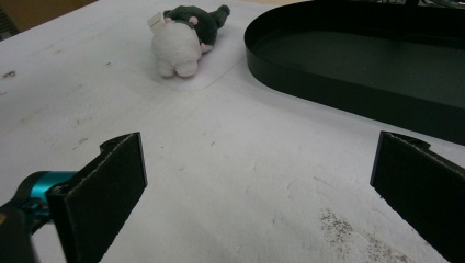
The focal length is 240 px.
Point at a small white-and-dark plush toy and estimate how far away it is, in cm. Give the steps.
Pixel: (177, 50)
Endpoints: (172, 21), (180, 75)
Size in pixels = sqrt((180 - 172)^2 + (75 - 21)^2) = 55 px
Actual size: about 5.5 cm
Distance from the camera = focal length * actual size / size in pixels = 240 * 5.5 / 55 = 24.0 cm
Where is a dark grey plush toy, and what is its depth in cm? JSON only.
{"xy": [205, 22], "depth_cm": 27.6}
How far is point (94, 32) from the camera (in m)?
0.42
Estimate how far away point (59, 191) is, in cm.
5.6
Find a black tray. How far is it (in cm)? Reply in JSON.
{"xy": [365, 57], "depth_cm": 25.0}
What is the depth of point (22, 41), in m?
0.44
